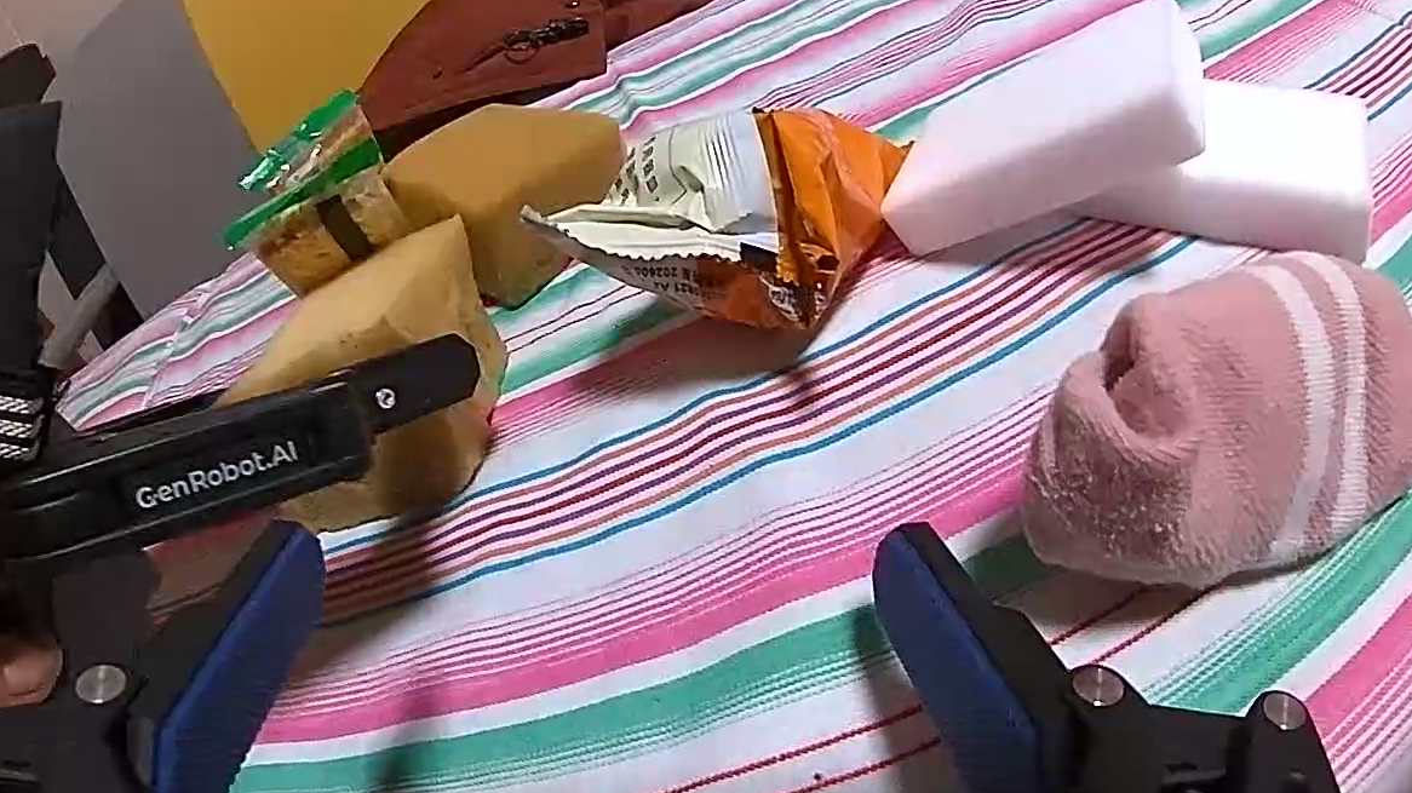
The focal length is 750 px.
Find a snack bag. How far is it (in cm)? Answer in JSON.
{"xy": [744, 218], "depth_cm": 17.3}
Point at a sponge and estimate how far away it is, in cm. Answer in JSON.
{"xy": [494, 159], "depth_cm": 28.8}
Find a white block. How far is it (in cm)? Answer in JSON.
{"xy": [1100, 109], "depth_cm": 13.9}
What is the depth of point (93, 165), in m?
1.03
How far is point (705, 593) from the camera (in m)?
0.15
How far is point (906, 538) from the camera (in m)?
0.11
